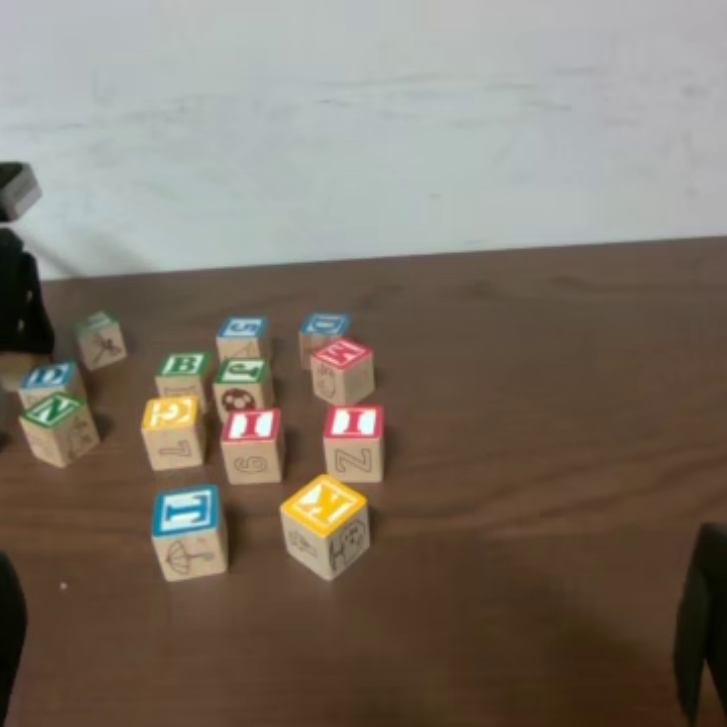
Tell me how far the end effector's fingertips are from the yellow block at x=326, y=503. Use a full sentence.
The gap between the jaw tips and the yellow block at x=326, y=503 is about 21.2 cm.
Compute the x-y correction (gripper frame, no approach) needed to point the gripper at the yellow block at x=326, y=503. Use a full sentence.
Aligning the claw with the yellow block at x=326, y=503 in the gripper frame takes 0.7 cm left and 11.6 cm down.
